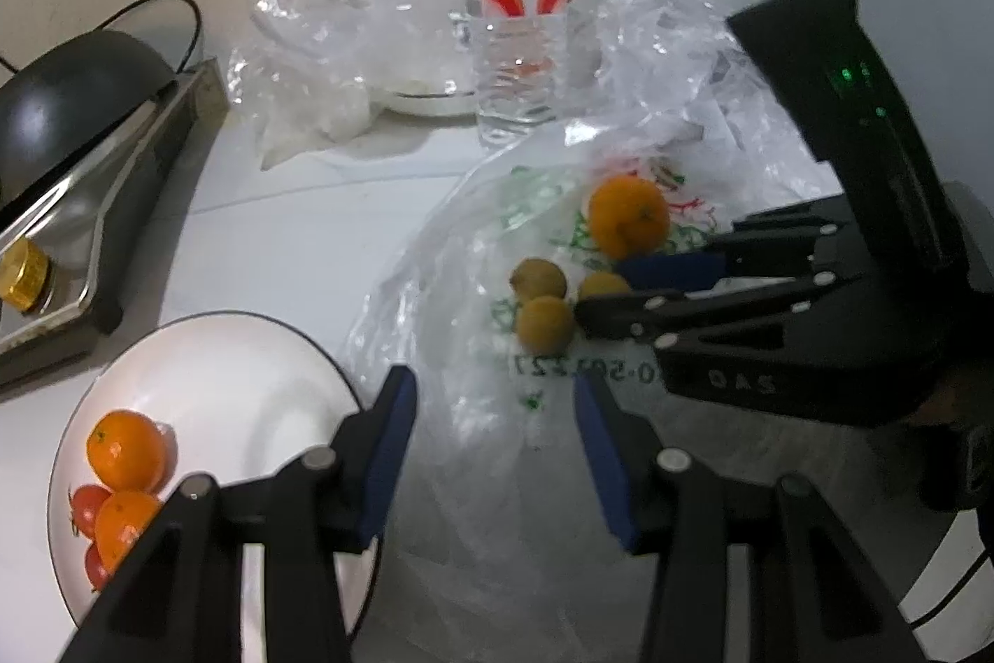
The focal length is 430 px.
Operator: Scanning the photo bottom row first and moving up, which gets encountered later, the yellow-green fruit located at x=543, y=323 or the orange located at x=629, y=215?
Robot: the orange
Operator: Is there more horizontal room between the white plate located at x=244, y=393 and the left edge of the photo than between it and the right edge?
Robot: no
